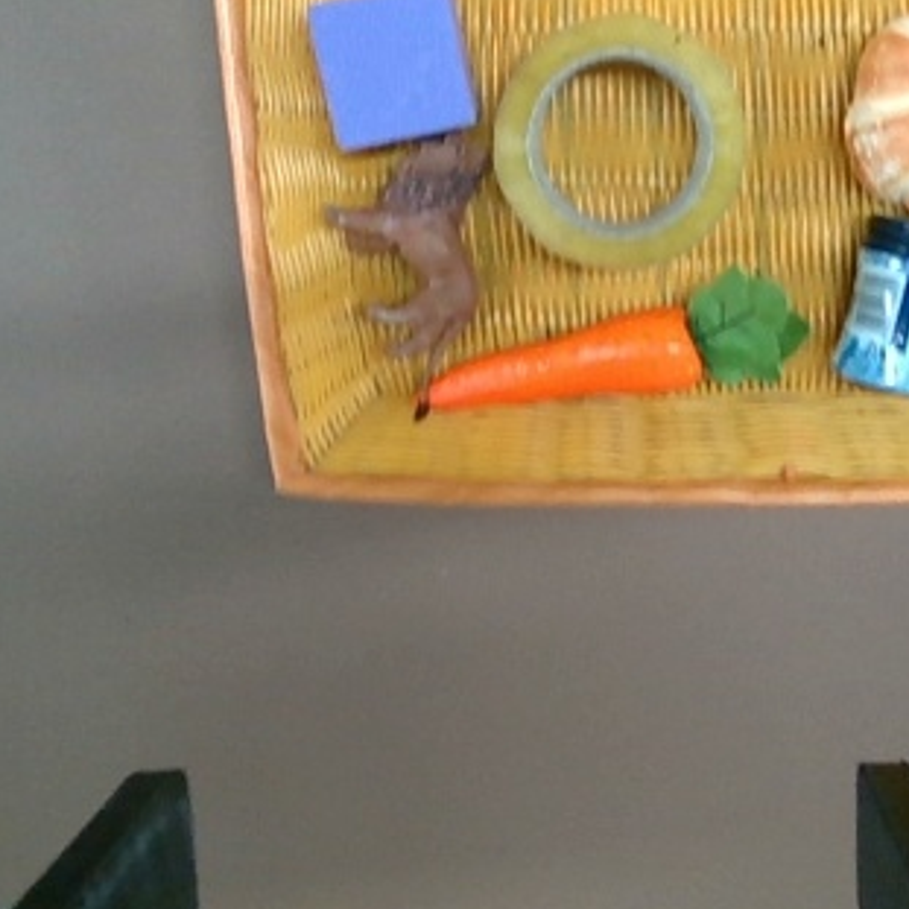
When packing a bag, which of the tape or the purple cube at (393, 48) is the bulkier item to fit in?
the tape
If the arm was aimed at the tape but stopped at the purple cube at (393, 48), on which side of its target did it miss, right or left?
left
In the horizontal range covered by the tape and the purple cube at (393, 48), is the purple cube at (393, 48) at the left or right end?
left
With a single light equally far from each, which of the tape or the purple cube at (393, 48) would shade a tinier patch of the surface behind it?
the purple cube
